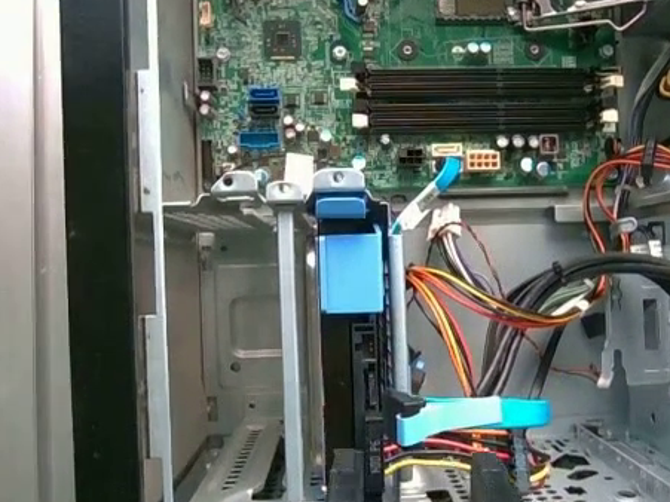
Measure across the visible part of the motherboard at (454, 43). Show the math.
Physical size ≈ 24.7 cm
Endpoints: (198, 43), (615, 43)
Size in the image = 615 - 198 = 417 px
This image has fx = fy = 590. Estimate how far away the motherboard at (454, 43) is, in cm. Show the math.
Distance = focal length × physical size / size in the image = 590 × 24.7 / 417 = 34.9 cm
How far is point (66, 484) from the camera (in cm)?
34.5
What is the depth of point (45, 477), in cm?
34.4
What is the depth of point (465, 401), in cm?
17.9
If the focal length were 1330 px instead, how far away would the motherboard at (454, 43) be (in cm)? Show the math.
Distance = focal length × physical size / size in the image = 1330 × 24.7 / 417 = 78.8 cm
